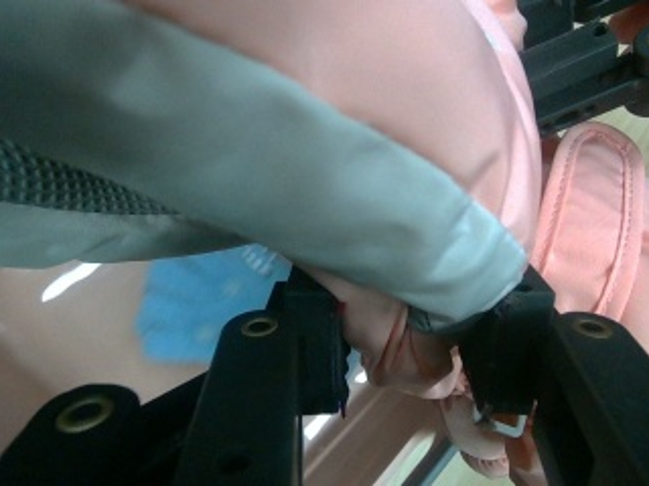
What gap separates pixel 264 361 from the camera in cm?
6.7

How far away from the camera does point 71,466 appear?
0.173ft

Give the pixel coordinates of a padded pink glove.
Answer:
(416, 92)

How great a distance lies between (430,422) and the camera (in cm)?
28.6

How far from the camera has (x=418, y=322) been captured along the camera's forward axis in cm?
8.3

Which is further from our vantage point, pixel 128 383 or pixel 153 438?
pixel 128 383

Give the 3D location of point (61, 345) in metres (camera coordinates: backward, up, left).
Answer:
(-0.266, -0.059, 0.152)

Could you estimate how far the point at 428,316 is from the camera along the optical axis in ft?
0.265

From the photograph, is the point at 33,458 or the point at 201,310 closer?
the point at 33,458

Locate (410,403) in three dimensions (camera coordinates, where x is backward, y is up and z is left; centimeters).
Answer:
(-28.6, -10.6, -5.7)

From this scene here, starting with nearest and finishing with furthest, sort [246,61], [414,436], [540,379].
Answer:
[246,61] < [540,379] < [414,436]

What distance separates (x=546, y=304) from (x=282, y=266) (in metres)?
0.213

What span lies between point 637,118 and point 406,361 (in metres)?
0.416

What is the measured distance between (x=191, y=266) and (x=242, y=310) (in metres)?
0.040

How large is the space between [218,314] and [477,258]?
214 millimetres

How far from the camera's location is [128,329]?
273mm

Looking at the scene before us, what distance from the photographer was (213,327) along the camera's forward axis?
260 millimetres

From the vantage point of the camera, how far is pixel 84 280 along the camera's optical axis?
0.905 ft

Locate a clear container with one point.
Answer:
(11,335)
